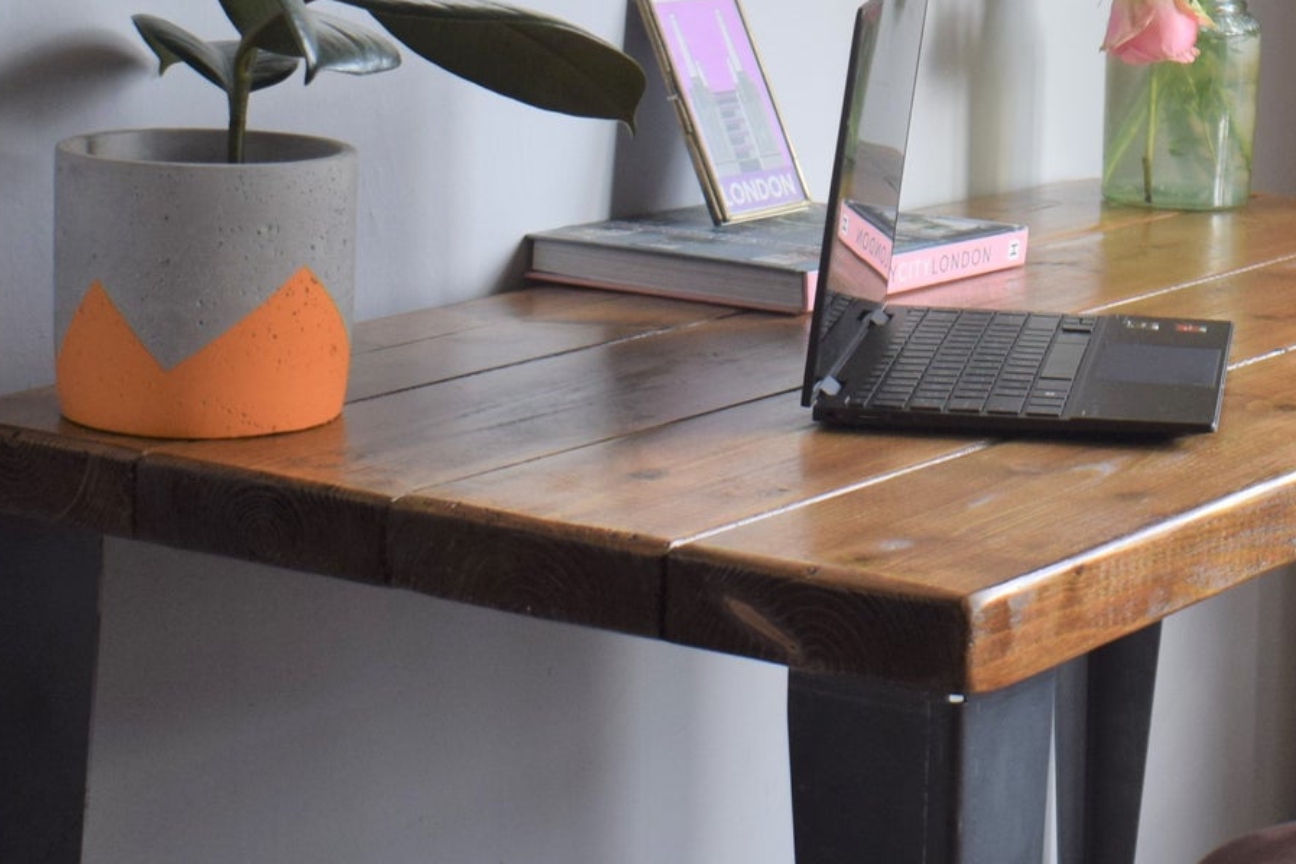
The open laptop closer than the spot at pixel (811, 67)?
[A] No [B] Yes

[B] Yes

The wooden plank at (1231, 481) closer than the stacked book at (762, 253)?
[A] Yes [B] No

[A] Yes

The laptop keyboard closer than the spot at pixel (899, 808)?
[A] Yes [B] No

[B] No

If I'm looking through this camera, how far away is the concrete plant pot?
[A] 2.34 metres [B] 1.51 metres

[A] 2.34 metres

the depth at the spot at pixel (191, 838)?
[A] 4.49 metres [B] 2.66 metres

[B] 2.66 metres

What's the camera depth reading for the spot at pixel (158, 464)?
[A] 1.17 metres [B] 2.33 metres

[B] 2.33 metres

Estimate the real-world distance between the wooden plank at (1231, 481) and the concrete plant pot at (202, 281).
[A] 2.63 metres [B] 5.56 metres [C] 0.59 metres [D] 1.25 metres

[C] 0.59 metres

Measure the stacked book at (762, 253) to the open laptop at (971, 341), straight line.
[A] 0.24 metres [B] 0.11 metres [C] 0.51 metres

[A] 0.24 metres

